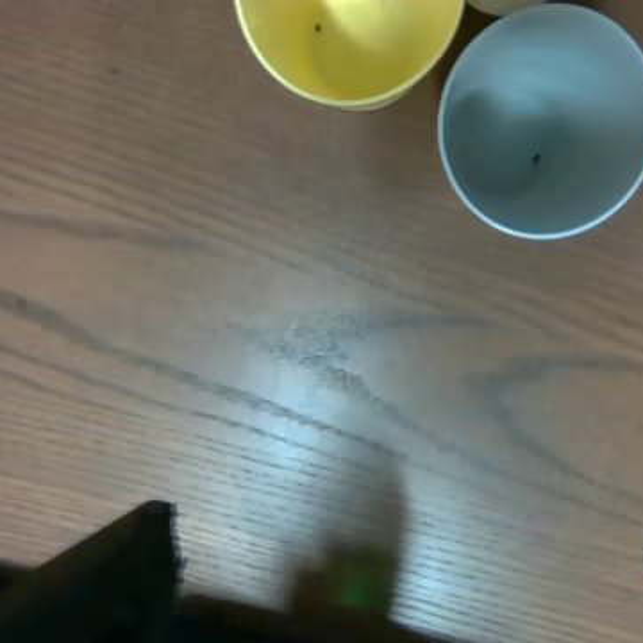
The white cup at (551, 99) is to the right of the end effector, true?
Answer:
Yes.
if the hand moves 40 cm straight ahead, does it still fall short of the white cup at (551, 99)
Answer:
No.
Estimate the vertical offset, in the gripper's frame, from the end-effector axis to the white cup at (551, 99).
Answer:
4.7 cm up.
